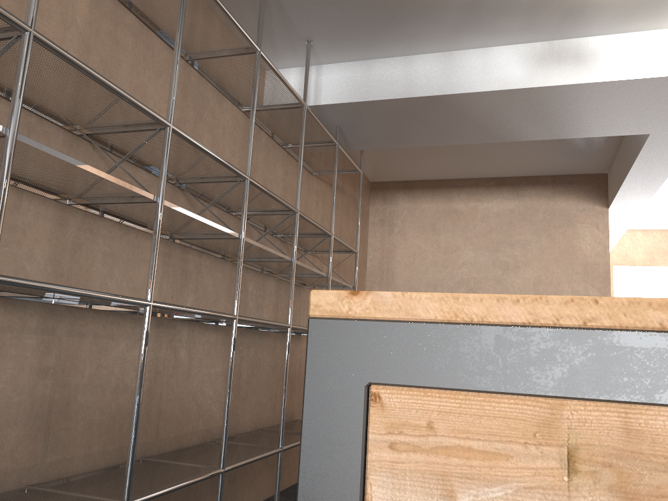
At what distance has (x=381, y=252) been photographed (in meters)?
5.60

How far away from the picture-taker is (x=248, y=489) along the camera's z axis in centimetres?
320

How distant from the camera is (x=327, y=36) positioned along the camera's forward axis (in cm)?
301

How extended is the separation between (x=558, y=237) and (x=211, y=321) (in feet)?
11.5

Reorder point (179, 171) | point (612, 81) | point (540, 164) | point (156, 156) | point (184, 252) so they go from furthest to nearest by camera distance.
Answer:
1. point (540, 164)
2. point (612, 81)
3. point (184, 252)
4. point (179, 171)
5. point (156, 156)

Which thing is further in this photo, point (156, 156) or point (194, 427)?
point (194, 427)

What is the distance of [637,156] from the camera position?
12.4 feet

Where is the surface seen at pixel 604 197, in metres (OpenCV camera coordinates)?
(2.37, -0.46, 5.07)

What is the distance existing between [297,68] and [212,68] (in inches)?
31.0

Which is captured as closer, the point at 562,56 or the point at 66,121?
the point at 66,121

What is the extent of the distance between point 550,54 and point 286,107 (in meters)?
1.37

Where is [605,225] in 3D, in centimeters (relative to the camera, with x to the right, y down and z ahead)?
(236, -21, 503)

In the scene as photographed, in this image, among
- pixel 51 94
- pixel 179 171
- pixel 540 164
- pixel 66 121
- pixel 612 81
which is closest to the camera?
pixel 51 94

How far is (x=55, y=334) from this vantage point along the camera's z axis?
6.16 feet

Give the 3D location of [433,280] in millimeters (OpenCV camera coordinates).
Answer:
(927, 294, 5393)

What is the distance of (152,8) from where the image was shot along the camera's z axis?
2.23 m

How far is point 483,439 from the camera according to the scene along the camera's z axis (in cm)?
44

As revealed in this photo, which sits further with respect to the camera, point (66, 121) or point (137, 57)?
point (137, 57)

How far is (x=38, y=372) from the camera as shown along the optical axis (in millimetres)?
1813

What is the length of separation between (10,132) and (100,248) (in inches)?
33.7

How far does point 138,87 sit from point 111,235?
0.61 meters

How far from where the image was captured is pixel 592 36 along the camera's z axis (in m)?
2.86

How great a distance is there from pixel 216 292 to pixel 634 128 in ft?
8.31
